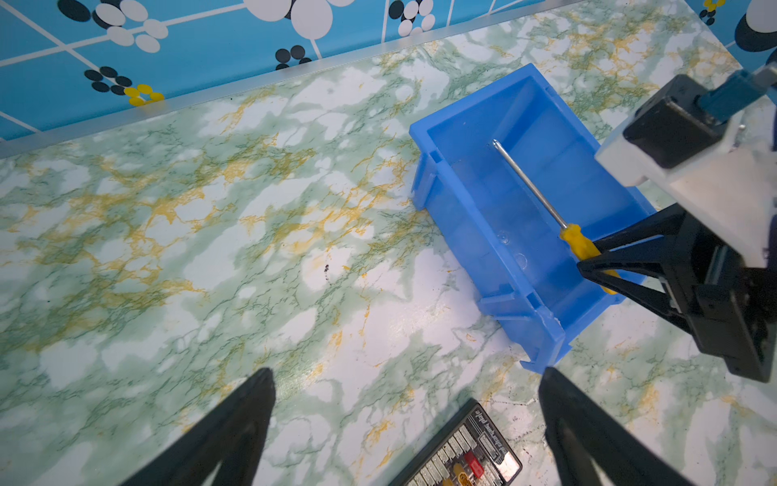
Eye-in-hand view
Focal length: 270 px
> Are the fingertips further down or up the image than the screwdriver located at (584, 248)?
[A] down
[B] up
A
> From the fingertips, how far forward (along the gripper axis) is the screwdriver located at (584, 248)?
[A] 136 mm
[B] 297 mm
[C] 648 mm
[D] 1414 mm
A
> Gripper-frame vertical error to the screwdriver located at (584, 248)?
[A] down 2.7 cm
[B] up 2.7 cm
A
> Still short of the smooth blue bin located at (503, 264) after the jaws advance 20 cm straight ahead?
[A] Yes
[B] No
B
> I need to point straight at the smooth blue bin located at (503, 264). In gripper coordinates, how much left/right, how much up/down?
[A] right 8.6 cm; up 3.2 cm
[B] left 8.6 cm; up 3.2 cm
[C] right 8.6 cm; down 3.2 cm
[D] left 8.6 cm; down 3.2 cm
C
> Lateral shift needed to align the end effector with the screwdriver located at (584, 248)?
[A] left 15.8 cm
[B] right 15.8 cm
B
